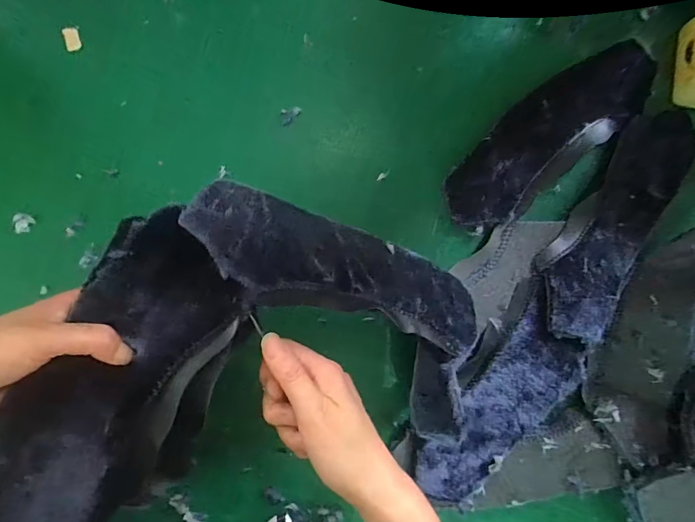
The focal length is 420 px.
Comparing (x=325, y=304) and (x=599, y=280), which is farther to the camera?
(x=599, y=280)

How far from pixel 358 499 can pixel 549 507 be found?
353mm

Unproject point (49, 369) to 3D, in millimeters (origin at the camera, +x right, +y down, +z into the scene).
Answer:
(-183, 67, 260)

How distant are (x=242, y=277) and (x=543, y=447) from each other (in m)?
0.40

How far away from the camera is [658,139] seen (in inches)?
19.59

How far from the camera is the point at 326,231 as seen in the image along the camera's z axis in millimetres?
361

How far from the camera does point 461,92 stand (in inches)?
19.11

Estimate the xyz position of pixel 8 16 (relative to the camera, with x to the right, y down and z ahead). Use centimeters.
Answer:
(-34.7, -25.0, 43.3)

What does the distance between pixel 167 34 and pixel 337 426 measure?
437 mm

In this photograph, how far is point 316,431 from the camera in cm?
26.0

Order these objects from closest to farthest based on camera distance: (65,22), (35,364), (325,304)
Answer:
(35,364)
(325,304)
(65,22)

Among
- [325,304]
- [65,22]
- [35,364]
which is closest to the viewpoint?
[35,364]

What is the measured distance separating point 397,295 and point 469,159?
0.20 meters

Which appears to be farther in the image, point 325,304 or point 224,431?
point 224,431

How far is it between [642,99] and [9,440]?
0.67m

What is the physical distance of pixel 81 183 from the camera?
44.5 cm

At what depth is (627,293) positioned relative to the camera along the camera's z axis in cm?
47.3

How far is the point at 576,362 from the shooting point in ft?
1.50

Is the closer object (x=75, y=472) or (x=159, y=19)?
(x=75, y=472)

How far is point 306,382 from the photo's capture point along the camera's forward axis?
0.27 metres

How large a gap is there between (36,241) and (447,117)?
1.519 ft

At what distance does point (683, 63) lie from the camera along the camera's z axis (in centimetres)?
49.6

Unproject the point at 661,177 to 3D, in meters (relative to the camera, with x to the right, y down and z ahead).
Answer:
(0.373, -0.098, 0.503)
